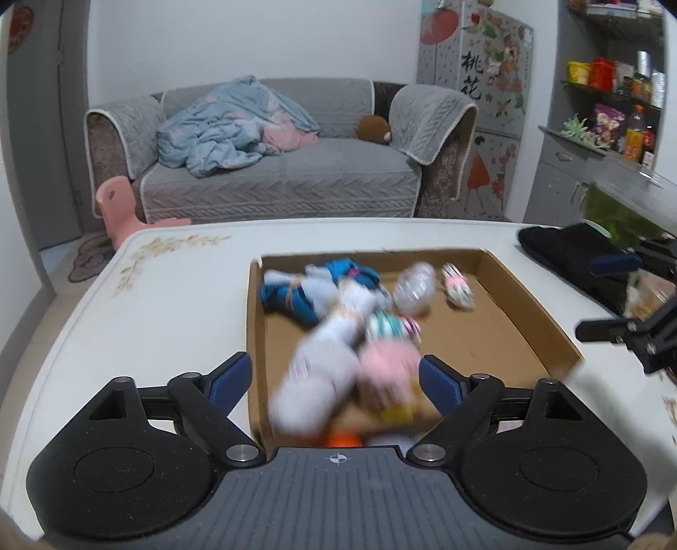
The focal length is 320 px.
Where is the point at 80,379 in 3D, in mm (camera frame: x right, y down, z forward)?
(-294, 107, 260)

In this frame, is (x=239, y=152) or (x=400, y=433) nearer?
(x=400, y=433)

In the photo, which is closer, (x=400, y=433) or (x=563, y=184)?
(x=400, y=433)

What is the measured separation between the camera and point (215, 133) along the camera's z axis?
116.4cm

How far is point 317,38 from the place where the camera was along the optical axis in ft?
4.60

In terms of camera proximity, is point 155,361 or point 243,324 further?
point 243,324

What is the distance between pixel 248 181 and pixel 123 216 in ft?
1.68

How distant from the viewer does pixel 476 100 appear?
1.29 meters

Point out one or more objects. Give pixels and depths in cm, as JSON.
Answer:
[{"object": "black cloth", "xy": [562, 249], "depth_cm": 46.4}, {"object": "white table", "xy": [177, 287], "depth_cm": 40.6}, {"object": "grey sofa", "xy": [279, 177], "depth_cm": 117.3}, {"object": "shallow cardboard box", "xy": [529, 304], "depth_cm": 33.6}, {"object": "pink chair", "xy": [116, 207], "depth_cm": 90.7}]

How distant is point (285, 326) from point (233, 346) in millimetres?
64

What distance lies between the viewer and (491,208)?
170.6 centimetres

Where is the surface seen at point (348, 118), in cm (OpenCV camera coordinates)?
(5.6, -93.1, 158.9)

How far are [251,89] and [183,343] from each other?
1536 mm

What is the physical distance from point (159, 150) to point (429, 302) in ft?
4.66

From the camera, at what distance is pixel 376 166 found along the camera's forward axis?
48.94 inches

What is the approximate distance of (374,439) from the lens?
22.0 centimetres

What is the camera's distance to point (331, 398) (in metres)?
0.23

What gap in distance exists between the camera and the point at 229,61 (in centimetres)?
138.1
